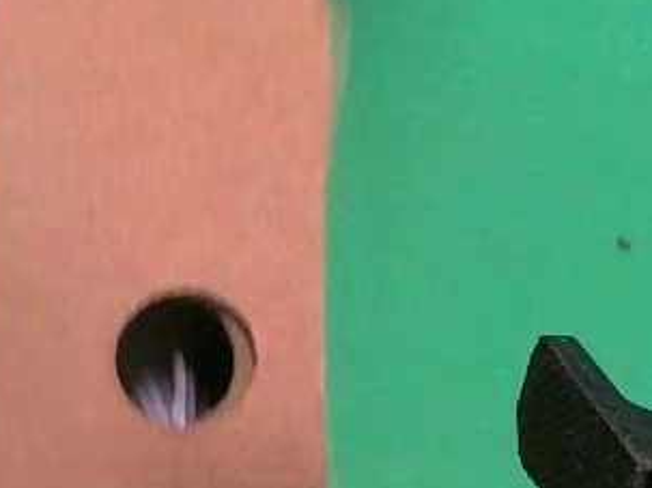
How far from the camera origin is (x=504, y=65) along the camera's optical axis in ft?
1.341

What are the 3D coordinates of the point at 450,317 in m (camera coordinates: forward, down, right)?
(0.382, 0.029, 0.047)

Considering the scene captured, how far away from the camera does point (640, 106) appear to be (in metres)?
0.418

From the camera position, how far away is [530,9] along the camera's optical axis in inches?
16.39

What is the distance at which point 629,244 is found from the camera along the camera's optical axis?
40.5 cm

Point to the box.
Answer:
[145, 170]

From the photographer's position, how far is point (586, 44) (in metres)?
0.418

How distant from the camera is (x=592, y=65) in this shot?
41.7 cm

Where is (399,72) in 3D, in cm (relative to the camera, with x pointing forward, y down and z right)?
(39.9, -7.0, 2.8)

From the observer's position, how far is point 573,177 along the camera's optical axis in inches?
15.93

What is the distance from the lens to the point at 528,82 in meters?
0.409
